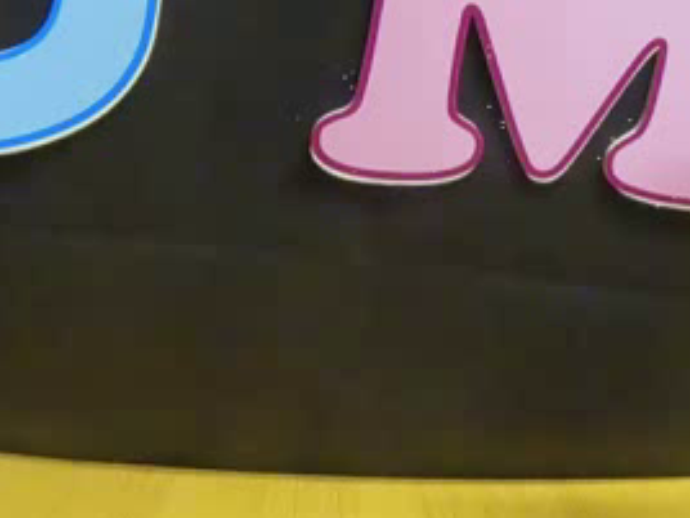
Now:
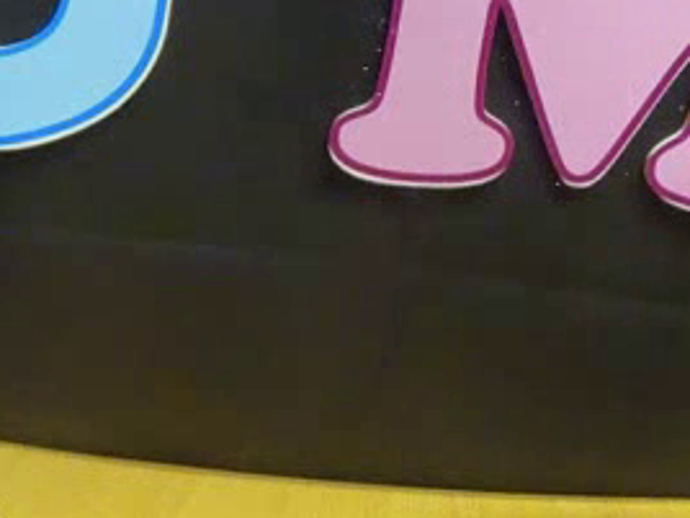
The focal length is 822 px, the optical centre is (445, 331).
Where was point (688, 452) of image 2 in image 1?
[649, 432]
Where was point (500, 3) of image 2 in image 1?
[472, 12]
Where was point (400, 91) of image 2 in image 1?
[377, 94]
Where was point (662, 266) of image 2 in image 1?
[620, 256]
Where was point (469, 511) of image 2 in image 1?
[440, 498]
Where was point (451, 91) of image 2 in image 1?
[426, 94]
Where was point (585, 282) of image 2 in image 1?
[548, 272]
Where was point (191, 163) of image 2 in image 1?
[175, 166]
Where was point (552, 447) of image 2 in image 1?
[518, 432]
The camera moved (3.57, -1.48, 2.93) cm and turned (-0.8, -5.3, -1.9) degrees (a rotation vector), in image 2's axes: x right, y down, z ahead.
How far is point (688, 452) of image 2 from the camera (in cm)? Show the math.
In image 1: (649, 432)
Lens distortion: too large to triangulate
Estimated depth ≈ 65.3 cm
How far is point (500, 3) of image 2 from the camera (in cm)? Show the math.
In image 1: (472, 12)
Lens distortion: too large to triangulate
Estimated depth ≈ 45.2 cm
